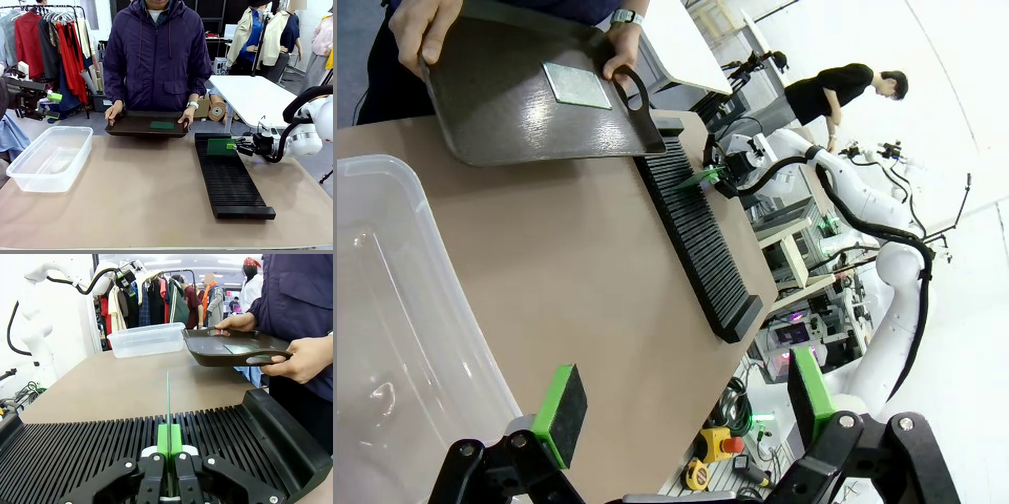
> Depth check: is the point at [419, 247] in front of the dark tray seen at [538, 100] from the camera's point of view? Return a boolean.
true
> From where this photo was taken, how far away is the box seen at [400, 347]? No need to be exact.
29 cm
> Check whether the distance from the camera to the point at [731, 449] exceeds 170 cm. Return a boolean.
false
> What's the straight distance from the point at [419, 247] over to the box seen at [400, 347]? No need to be exact.
10 cm
> Camera distance of the point at [981, 122]? No need to be exact.
240 cm
> How much farther than the point at [432, 486] is the point at [916, 158] from the camera? No need to be exact.
255 cm
